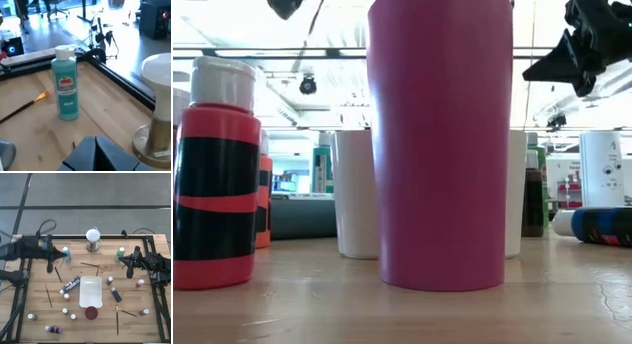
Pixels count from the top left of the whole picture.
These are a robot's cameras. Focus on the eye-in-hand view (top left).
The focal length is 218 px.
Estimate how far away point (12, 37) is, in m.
2.211
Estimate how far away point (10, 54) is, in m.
2.247
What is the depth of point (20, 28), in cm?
412.7
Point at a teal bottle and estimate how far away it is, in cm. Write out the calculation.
Position in the image: (65, 84)
Opposite edges: (63, 45), (66, 120)
Apparent span = sqrt((66 - 63)**2 + (120 - 45)**2) = 75 px
Real span ~ 16.3 cm
Distance = focal length * real span / apparent span = 218 * 16.3 / 75 = 47.4 cm
